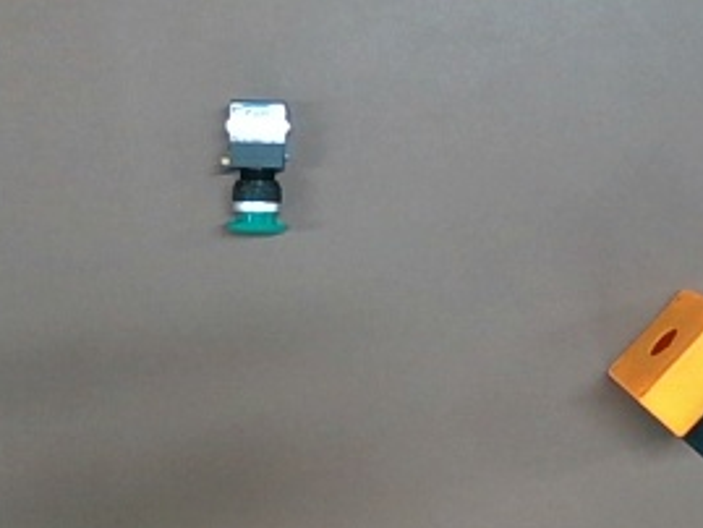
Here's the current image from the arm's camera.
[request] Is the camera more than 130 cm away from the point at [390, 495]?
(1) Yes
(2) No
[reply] (2) No
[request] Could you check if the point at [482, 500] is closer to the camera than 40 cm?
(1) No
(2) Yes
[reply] (1) No
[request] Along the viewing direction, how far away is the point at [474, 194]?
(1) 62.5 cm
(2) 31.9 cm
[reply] (1) 62.5 cm
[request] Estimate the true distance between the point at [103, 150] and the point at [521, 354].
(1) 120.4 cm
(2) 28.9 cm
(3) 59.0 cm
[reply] (2) 28.9 cm
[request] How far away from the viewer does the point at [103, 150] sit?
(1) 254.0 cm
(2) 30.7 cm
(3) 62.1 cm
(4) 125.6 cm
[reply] (3) 62.1 cm
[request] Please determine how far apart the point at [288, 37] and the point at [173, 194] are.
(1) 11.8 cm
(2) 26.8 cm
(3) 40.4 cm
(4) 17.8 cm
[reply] (1) 11.8 cm
